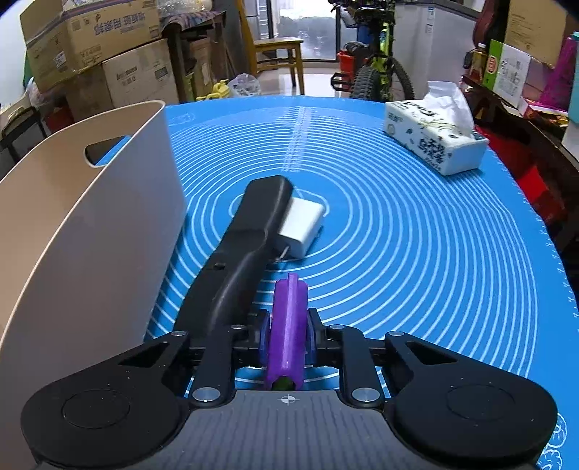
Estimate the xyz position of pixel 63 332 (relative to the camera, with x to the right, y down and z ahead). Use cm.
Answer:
(-10.1, 3.5, 8.7)

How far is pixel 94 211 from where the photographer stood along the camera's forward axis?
0.353 feet

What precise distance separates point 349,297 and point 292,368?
96 mm

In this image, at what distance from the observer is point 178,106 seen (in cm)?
49.6

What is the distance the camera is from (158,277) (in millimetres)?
190

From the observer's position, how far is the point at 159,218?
185mm

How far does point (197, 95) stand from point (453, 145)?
1.386m

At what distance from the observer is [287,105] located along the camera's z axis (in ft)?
1.435

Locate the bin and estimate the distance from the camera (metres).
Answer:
(91, 231), 0.107 metres

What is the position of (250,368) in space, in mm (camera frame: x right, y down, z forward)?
(-24, 73, 161)

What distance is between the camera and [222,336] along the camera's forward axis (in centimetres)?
8.7

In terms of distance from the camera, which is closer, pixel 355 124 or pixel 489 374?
pixel 489 374

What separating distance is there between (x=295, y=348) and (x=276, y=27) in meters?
3.212

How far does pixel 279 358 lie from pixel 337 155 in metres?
0.274

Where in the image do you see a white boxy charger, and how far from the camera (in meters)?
(302, 226), 0.211 meters

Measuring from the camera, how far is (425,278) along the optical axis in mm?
199

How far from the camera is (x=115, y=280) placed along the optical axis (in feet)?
0.432

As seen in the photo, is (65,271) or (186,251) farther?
(186,251)

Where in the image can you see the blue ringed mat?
(416, 253)

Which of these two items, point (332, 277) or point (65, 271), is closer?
point (65, 271)
